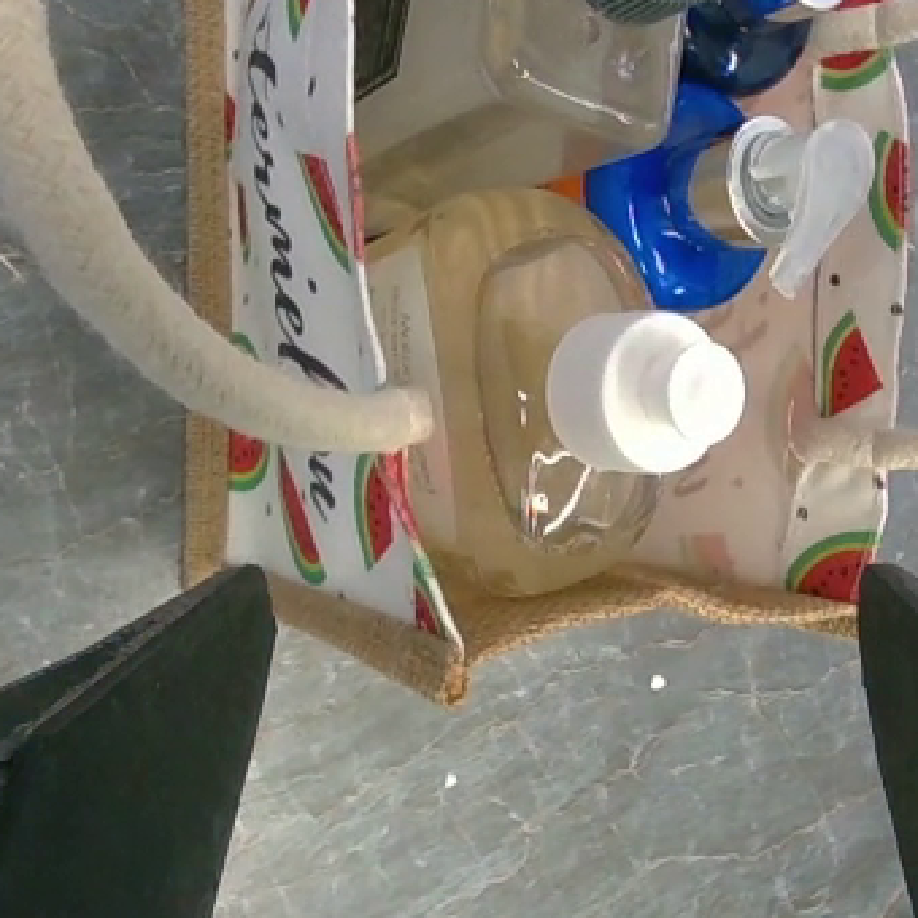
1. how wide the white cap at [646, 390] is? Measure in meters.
0.037 m.
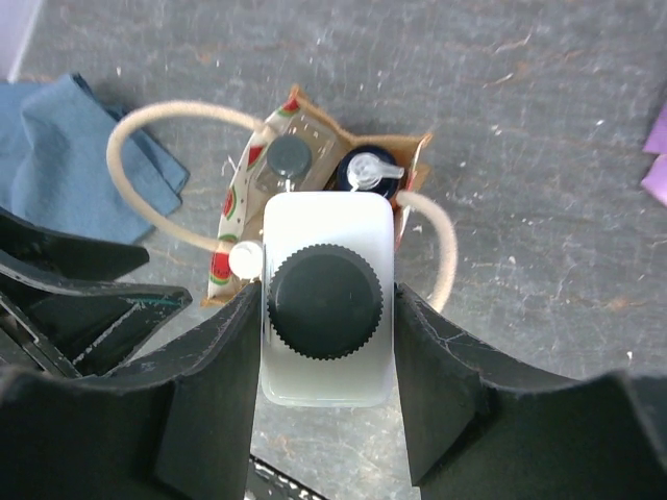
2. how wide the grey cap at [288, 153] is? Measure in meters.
0.037 m.
